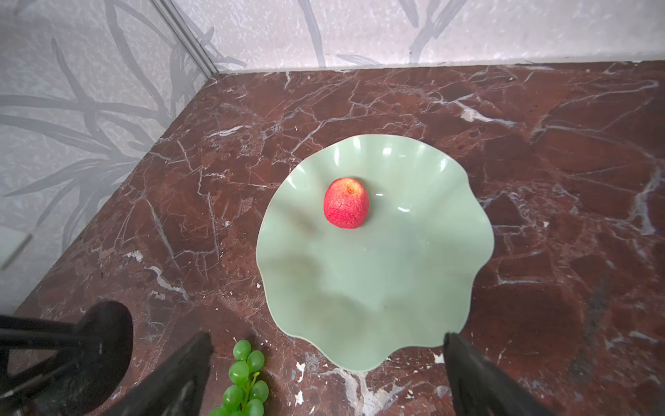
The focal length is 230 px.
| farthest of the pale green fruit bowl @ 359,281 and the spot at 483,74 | spot at 483,74 |
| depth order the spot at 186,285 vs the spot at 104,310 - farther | spot at 186,285 |
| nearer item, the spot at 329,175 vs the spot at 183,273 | spot at 329,175 |
